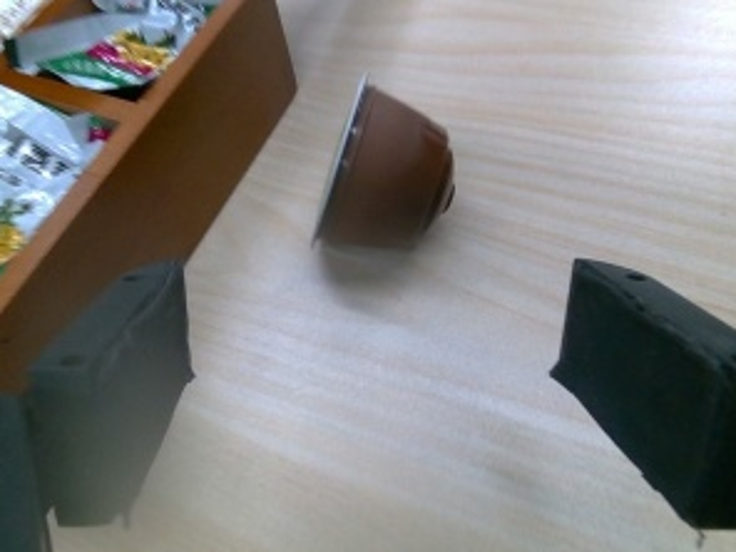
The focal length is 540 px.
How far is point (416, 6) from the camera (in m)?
0.230
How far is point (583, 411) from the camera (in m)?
0.141
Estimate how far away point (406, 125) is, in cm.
14.7
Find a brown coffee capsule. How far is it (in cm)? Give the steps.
Pixel: (389, 170)
Opposite edges: (373, 249), (413, 110)
Size in the image = √((413 − 373)² + (249 − 110)²) = 145 px
Physical size ≈ 4.1 cm
Depth = focal length × physical size / size in the image = 540 × 4.1 / 145 = 15.3 cm
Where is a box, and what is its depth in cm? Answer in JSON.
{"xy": [175, 185], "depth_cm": 16.4}
